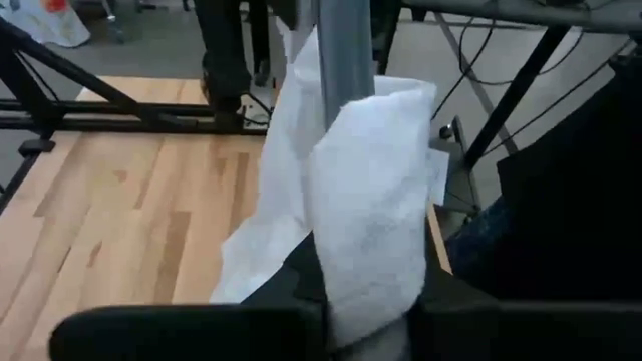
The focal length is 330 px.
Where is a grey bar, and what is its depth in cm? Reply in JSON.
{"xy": [344, 15], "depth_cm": 8.0}
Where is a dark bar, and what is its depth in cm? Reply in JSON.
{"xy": [494, 124], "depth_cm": 135.1}
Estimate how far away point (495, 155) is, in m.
1.739
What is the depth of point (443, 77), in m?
2.162
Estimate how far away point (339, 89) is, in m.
0.081
